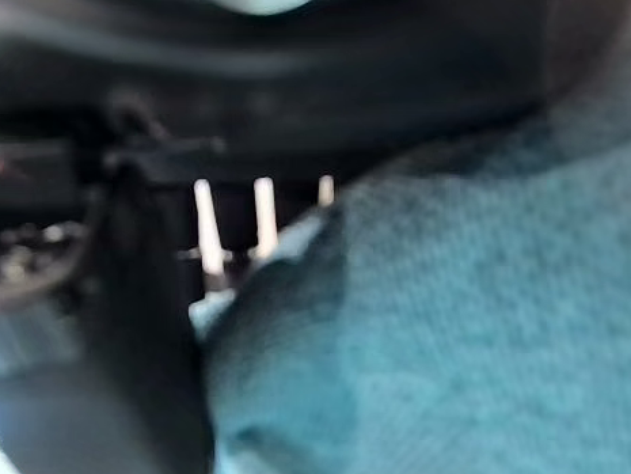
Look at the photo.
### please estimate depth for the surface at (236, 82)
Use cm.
6 centimetres

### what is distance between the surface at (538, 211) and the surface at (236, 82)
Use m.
0.05 metres

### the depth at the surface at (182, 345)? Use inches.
3 inches

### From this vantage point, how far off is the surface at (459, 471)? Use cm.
7 centimetres

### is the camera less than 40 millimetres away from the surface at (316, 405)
No

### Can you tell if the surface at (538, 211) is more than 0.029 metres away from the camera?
Yes

